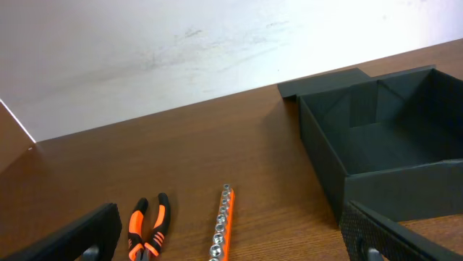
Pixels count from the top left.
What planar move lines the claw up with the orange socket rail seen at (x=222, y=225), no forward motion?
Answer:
1.0 cm to the left / 14.3 cm down
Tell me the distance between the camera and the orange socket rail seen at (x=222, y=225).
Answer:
26.9 cm
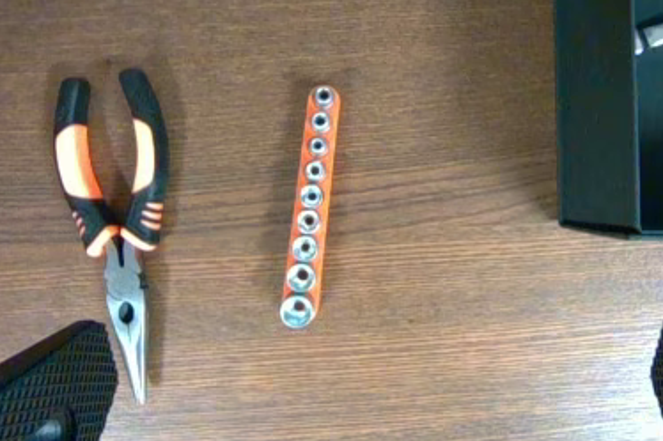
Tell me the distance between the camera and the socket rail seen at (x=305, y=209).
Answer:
28.4 cm
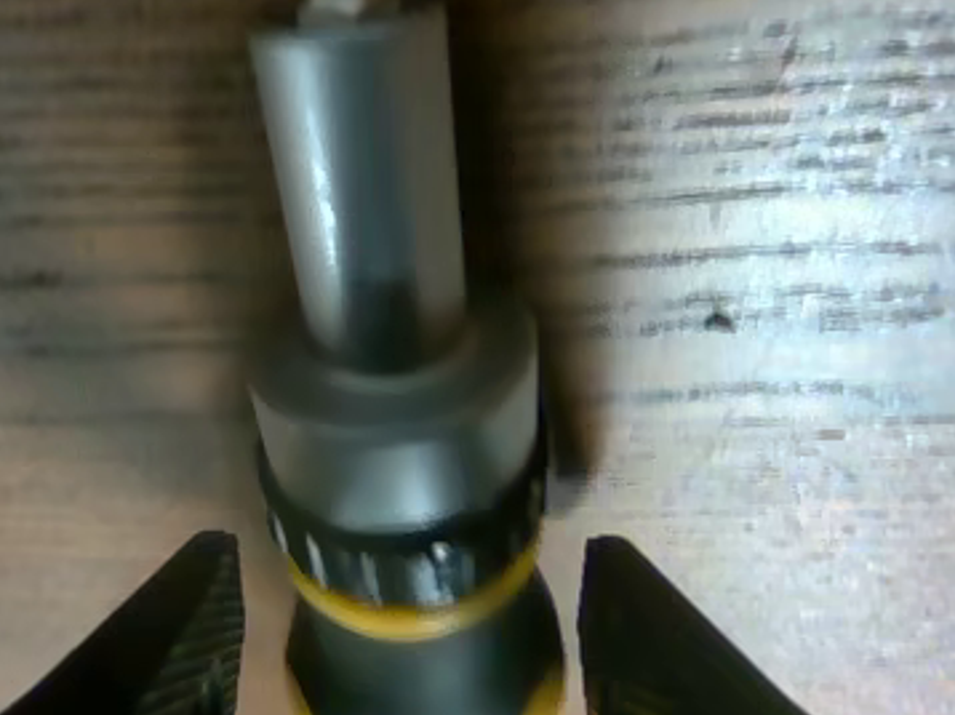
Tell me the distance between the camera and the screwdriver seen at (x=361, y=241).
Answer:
6.3 cm
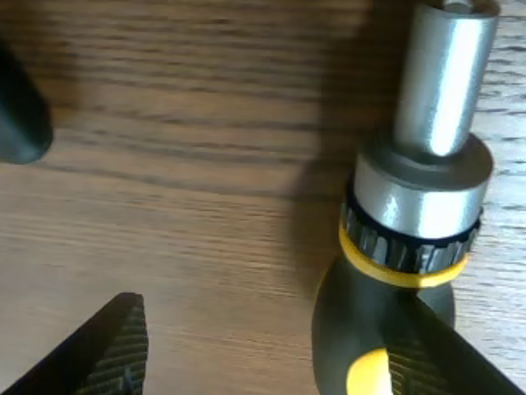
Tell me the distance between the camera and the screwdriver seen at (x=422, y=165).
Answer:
8.4 cm
